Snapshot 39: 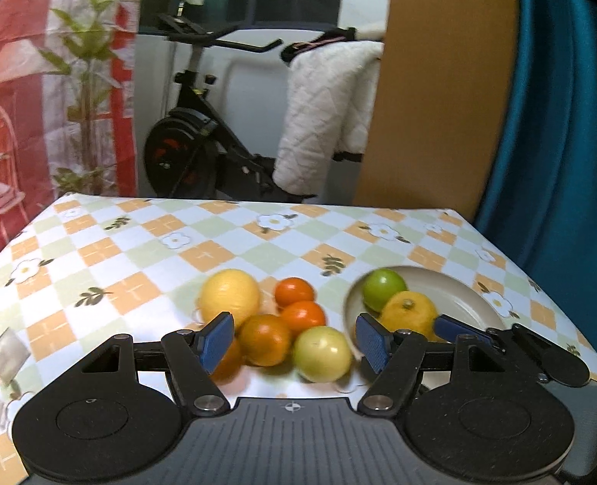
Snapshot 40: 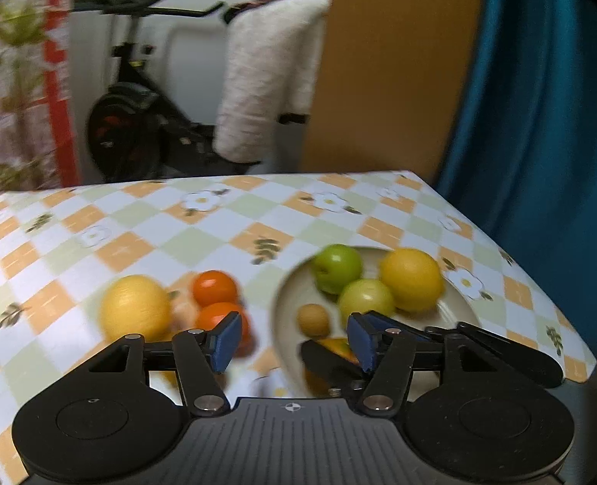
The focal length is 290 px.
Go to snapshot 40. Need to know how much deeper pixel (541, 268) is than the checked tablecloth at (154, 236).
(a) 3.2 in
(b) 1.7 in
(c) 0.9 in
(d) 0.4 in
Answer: (a) 3.2 in
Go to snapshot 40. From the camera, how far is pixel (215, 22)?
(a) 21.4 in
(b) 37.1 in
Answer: (b) 37.1 in
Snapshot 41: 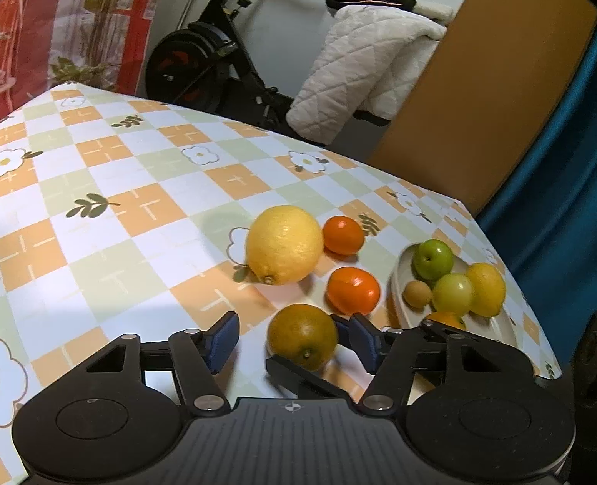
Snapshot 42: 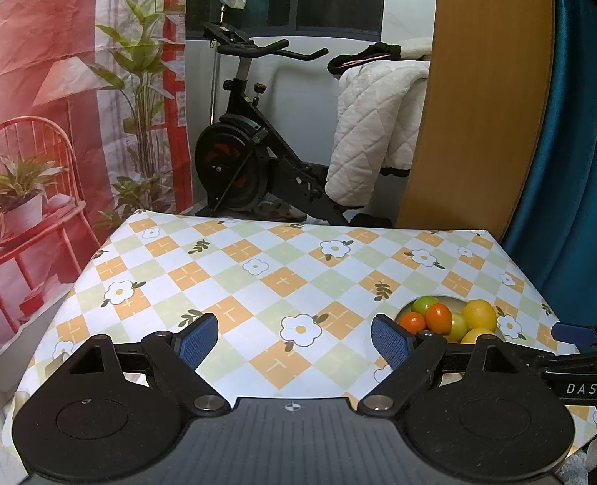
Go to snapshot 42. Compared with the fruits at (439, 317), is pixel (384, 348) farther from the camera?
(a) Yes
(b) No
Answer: (b) No
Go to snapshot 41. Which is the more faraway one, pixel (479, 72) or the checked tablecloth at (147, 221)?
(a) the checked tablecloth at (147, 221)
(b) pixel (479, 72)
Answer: (b) pixel (479, 72)
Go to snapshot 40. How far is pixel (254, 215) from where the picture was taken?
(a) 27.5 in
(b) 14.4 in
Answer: (b) 14.4 in
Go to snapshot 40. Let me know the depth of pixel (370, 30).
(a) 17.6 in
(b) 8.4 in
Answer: (a) 17.6 in
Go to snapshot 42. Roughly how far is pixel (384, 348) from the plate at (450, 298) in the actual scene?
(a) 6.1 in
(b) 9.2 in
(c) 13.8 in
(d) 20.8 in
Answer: (c) 13.8 in
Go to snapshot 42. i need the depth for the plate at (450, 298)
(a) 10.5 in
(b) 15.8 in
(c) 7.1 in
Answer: (b) 15.8 in
